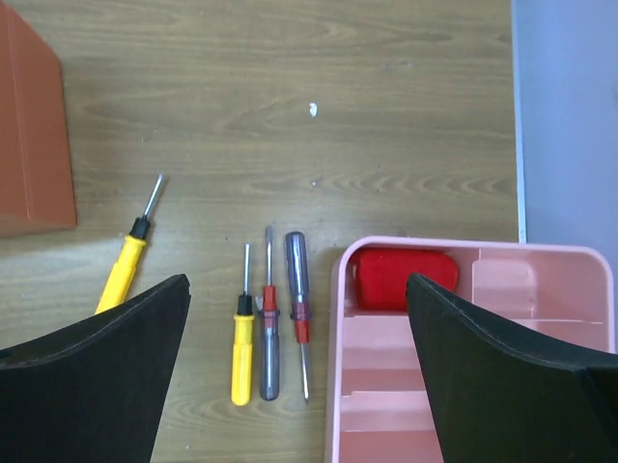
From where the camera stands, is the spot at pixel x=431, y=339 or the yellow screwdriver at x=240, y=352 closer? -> The spot at pixel x=431, y=339.
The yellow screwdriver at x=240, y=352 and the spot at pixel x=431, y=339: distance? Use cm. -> 25.0 centimetres.
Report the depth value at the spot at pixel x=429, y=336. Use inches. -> 4.8 inches.
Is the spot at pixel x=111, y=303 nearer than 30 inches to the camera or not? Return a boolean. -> True
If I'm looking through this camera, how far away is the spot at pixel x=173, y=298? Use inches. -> 5.2 inches.
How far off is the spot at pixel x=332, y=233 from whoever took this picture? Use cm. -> 37.5 centimetres.
